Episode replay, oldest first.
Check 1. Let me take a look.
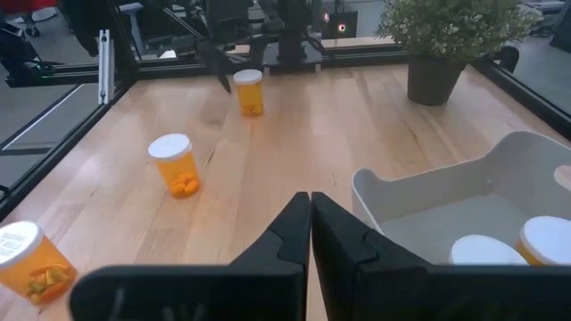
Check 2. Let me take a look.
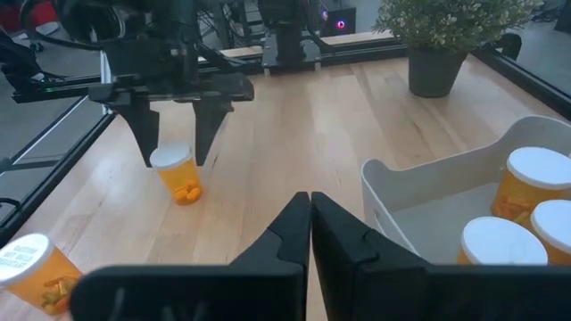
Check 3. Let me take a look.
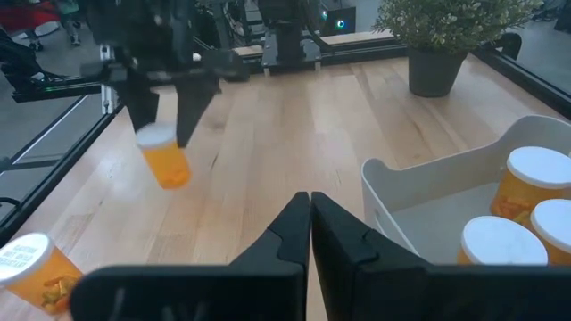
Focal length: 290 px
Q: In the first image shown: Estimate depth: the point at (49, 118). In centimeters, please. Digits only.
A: 238.8
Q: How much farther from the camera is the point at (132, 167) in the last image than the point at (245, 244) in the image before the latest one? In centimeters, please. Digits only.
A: 12.6
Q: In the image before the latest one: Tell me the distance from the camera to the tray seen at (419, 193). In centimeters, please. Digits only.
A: 29.7
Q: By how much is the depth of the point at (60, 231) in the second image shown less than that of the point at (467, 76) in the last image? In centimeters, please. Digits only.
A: 16.8
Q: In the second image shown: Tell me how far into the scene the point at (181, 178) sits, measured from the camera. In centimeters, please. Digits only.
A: 32.9
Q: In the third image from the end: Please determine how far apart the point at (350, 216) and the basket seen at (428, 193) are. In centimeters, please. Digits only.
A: 25.9
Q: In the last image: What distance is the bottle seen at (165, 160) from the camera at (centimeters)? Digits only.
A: 31.3
